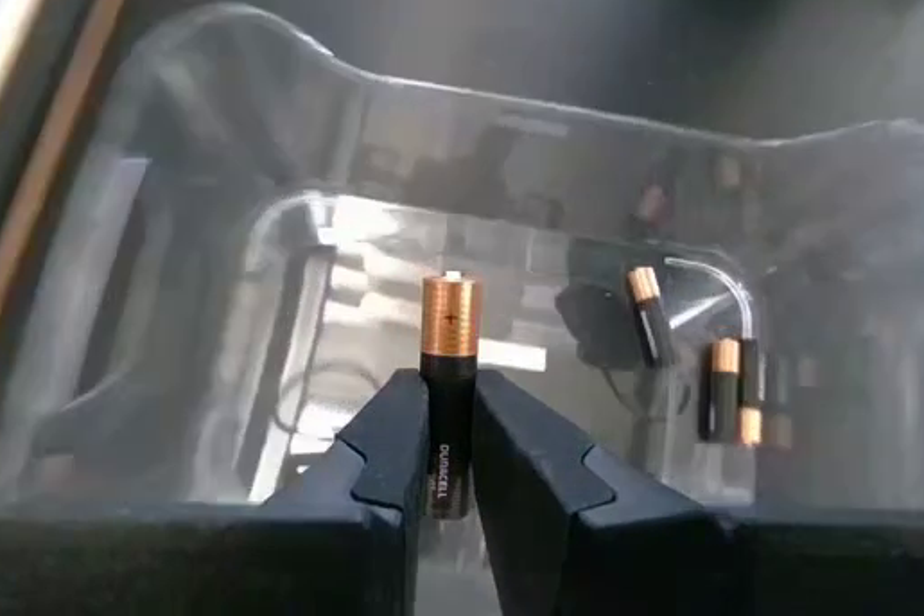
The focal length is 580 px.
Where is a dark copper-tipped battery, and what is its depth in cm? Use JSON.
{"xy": [451, 291], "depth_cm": 10.2}
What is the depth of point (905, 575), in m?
0.035
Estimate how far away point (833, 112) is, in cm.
26.9
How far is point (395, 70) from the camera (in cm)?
27.3
